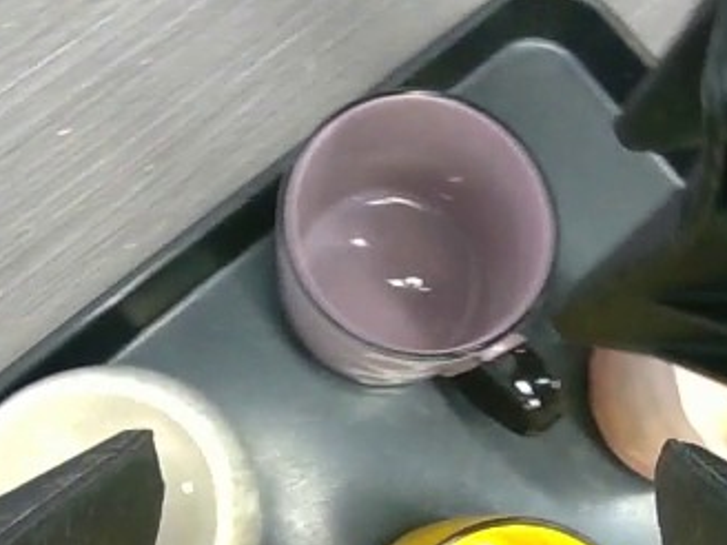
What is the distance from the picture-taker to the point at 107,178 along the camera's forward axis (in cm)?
35.3

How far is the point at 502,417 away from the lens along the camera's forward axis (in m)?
0.306

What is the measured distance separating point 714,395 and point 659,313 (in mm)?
136

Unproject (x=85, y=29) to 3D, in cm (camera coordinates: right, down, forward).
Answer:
(-11.2, -9.7, 36.7)

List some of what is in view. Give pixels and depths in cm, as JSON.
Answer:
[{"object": "cream cup", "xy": [209, 539], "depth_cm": 24.3}]

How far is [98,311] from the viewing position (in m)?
0.316

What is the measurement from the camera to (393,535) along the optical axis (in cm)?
33.1

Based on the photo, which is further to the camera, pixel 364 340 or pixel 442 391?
pixel 442 391

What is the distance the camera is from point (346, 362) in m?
0.304

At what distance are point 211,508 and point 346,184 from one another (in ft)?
0.454

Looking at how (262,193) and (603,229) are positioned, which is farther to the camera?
(603,229)

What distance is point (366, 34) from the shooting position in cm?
38.4

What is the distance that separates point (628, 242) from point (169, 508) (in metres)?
0.151

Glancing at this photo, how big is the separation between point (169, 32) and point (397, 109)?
13.3 centimetres

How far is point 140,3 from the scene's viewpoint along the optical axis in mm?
373

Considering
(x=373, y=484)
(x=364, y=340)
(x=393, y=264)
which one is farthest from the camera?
(x=393, y=264)

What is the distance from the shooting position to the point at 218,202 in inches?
14.03

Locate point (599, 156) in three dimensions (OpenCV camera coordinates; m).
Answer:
(0.105, -0.051, 0.384)
